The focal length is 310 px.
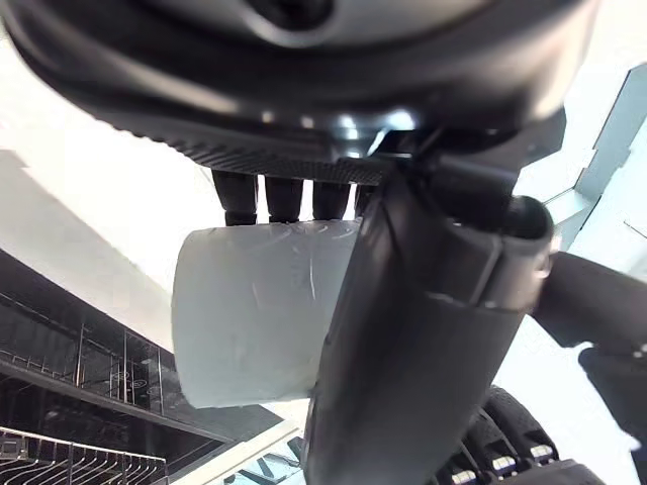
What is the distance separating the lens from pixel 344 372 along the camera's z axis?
65 millimetres

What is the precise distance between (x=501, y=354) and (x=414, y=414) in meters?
0.020

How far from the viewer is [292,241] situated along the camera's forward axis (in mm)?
104

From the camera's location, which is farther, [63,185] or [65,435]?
[65,435]

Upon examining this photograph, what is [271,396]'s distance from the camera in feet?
0.314

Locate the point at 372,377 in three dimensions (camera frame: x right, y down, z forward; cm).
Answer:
(0.7, 2.4, 6.0)

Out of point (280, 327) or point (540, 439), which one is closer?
point (280, 327)

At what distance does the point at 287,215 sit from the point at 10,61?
0.562ft

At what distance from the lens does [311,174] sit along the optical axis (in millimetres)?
82

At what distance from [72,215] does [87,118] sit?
65 mm

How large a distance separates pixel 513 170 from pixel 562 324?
67 millimetres

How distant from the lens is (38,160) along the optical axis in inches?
6.45

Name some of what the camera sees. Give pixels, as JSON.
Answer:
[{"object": "cup", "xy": [254, 312]}]

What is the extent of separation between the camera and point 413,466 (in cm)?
6.9

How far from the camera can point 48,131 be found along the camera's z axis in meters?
0.179

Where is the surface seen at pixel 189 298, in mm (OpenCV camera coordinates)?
(-46, 13, 96)

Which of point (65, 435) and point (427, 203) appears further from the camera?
point (65, 435)

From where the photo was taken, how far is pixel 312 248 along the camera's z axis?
0.334 ft
